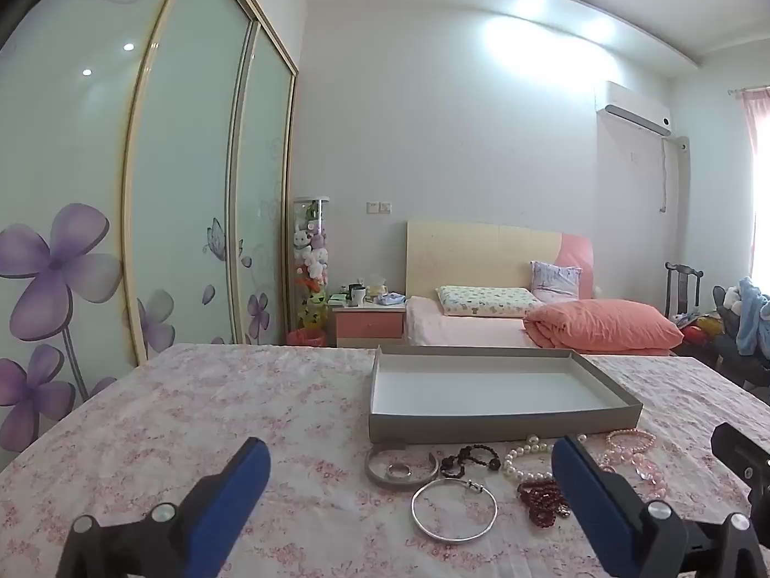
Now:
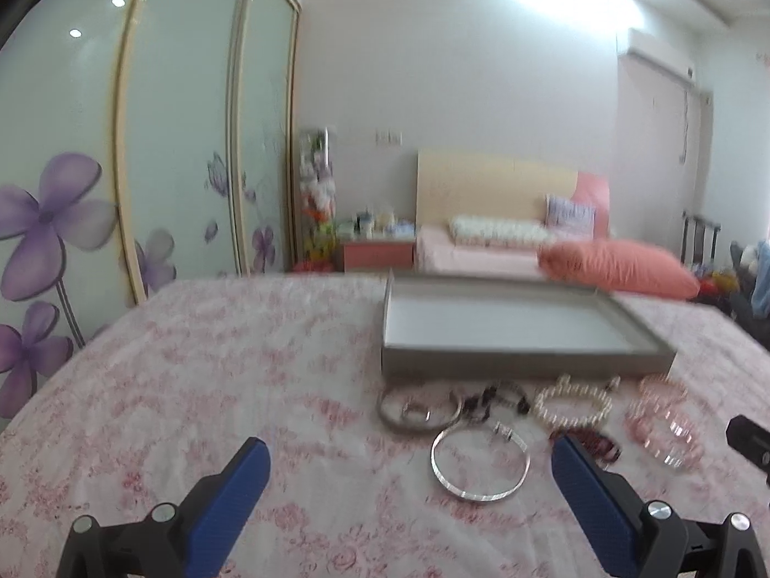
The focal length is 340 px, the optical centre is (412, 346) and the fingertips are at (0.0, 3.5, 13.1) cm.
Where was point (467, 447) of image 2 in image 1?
[443, 499]
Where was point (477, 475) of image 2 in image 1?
[451, 522]
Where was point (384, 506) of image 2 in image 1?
[370, 547]
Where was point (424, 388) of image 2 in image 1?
[407, 450]
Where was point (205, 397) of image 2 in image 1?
[212, 454]
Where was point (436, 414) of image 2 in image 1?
[417, 472]
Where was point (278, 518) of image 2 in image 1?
[279, 555]
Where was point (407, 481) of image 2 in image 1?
[390, 527]
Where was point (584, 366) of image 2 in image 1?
[554, 424]
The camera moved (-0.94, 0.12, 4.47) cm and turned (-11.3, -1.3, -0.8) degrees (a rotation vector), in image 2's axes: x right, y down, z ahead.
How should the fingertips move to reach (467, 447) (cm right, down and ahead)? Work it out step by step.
Match in image 1: (443, 499)
Lens distortion: too large to triangulate
Depth by eye ≈ 23.4 cm
Right of the camera ≈ 4.0 cm
Down from the camera ≈ 7.3 cm
From the fingertips = (right, down, depth) − fingertips = (4.0, 7.3, 23.4) − (0.0, 3.5, 13.1) = (4.0, 3.8, 10.3) cm
Between the fingers? no
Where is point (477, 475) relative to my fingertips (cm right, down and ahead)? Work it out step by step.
Match in image 1: (451, 522)
Lens distortion: too large to triangulate
Depth by eye ≈ 21.2 cm
Right of the camera ≈ 4.3 cm
Down from the camera ≈ 8.6 cm
From the fingertips = (right, down, depth) − fingertips = (4.3, 8.6, 21.2) − (0.0, 3.5, 13.1) = (4.3, 5.1, 8.1) cm
Between the fingers? no
